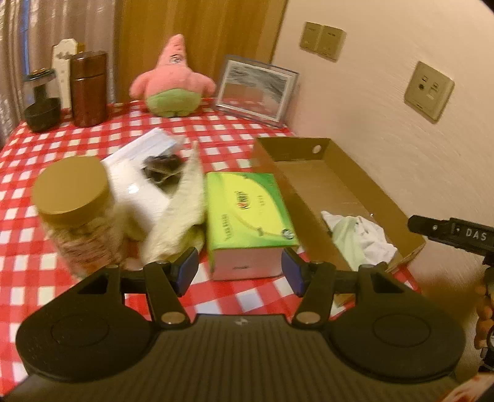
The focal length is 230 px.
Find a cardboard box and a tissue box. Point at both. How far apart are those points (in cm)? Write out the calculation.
Cardboard box: pixel (316, 176), depth: about 50.3 cm
Tissue box: pixel (249, 224), depth: about 25.6 cm
Difference in the image plane: about 17.8 cm
Depth difference = 50.3 - 25.6 = 24.7 cm
Distance = sqrt(difference in the image plane^2 + depth difference^2) = sqrt(17.8^2 + 24.7^2) = 30.4 cm
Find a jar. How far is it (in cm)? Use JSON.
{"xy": [88, 66], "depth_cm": 40.6}
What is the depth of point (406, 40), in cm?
27.8
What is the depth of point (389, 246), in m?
0.328
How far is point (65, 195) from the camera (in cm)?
17.3
